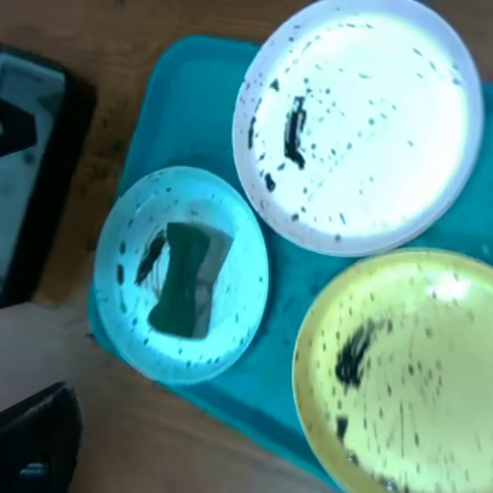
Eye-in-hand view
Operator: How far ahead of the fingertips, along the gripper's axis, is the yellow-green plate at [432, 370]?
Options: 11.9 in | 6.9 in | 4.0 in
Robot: 6.9 in
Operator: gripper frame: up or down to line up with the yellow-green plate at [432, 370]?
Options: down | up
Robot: down
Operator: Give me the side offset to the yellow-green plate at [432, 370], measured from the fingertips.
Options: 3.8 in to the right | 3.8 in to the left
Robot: 3.8 in to the right
